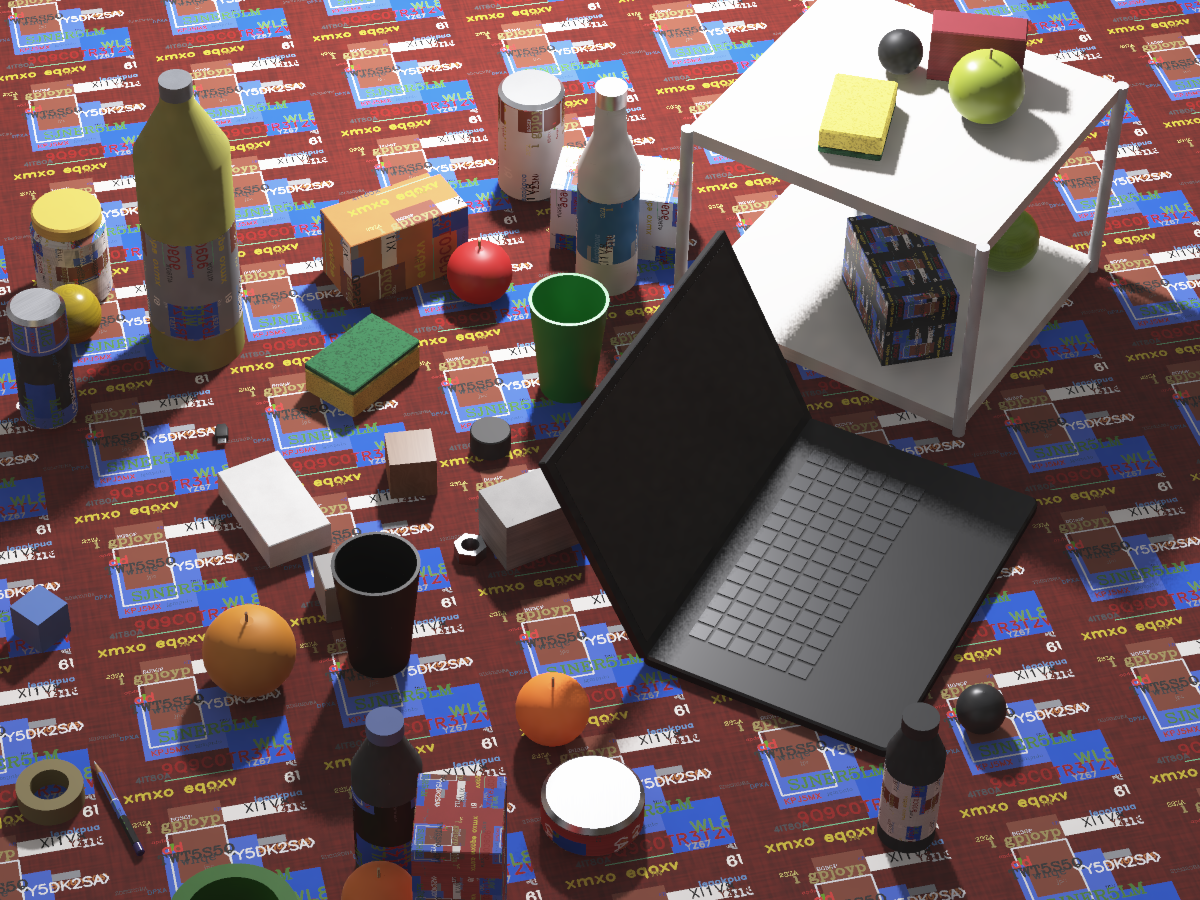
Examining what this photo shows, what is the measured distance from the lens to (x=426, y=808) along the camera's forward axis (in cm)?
234.2

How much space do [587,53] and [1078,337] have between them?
2.132 ft

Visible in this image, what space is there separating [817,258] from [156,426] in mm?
668

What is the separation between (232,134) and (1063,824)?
1.18m

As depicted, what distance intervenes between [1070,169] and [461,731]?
977mm

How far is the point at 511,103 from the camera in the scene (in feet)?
10.20

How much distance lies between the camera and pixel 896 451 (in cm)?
291.7

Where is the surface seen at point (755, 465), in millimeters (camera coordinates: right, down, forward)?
(141, 14, 2871)

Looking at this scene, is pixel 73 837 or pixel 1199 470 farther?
pixel 1199 470

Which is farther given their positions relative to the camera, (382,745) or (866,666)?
(866,666)

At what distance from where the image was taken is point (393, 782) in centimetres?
246.4

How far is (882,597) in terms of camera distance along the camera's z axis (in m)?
2.78

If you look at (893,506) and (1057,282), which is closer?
(893,506)

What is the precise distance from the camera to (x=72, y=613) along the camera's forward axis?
2.77 metres

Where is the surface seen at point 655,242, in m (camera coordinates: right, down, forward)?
(0.054, -0.203, 3.108)

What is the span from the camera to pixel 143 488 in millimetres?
2880

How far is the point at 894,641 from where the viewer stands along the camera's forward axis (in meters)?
2.74
